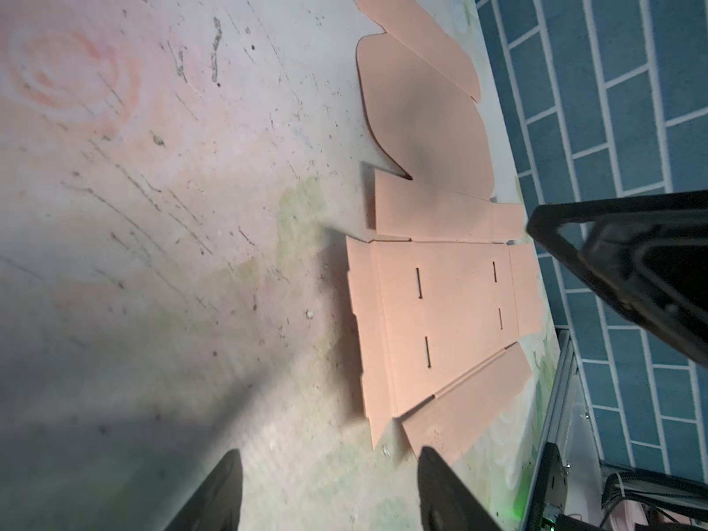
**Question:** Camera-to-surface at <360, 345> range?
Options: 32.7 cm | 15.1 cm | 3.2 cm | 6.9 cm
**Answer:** 15.1 cm

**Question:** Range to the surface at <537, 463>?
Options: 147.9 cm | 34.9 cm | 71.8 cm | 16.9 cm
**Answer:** 34.9 cm

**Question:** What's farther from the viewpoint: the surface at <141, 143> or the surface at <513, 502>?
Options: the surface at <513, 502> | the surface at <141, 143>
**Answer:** the surface at <513, 502>

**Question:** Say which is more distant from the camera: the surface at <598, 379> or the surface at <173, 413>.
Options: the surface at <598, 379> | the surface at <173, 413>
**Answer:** the surface at <598, 379>

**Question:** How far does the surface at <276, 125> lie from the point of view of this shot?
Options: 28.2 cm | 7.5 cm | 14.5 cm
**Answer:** 14.5 cm

